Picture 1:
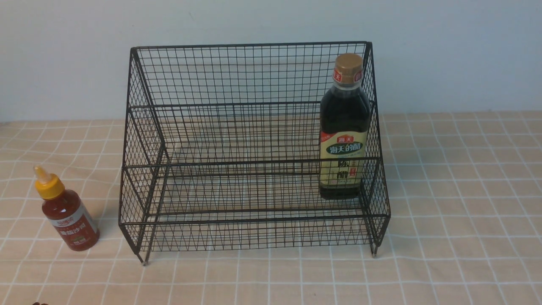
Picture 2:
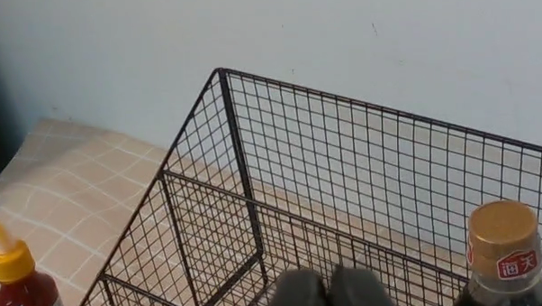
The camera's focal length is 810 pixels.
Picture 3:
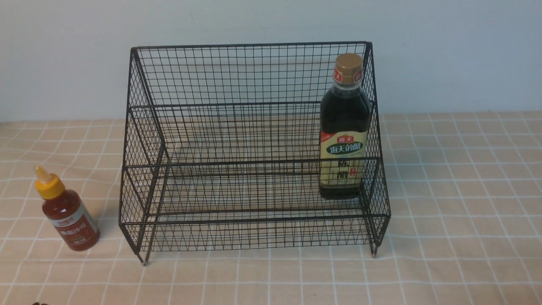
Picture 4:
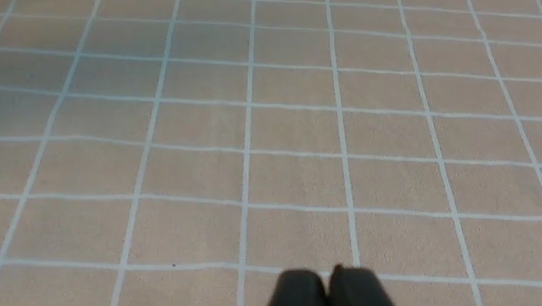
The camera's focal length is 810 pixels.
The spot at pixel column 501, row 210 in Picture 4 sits 376 millimetres from the camera.
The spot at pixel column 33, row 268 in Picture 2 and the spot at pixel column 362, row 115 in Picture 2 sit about 298 millimetres from each other.
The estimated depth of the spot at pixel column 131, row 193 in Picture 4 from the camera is 364 millimetres.
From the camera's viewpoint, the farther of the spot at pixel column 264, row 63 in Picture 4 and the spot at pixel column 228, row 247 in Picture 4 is the spot at pixel column 264, row 63 in Picture 4.
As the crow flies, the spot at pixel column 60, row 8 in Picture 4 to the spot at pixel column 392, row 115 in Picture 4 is 210 millimetres.
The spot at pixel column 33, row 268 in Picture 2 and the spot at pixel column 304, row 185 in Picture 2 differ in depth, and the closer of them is the spot at pixel column 33, row 268 in Picture 2.
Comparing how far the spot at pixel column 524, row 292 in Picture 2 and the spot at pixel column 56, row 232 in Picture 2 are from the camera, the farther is the spot at pixel column 56, row 232 in Picture 2.
